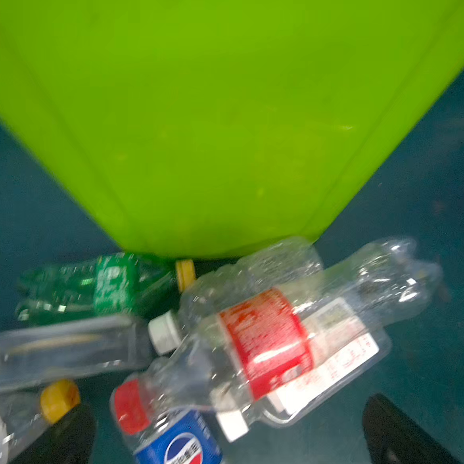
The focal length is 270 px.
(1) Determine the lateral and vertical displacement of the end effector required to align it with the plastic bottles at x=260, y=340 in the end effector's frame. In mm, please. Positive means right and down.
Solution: [+24, +29]
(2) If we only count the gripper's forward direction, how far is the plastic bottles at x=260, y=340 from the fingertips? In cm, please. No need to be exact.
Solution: 6
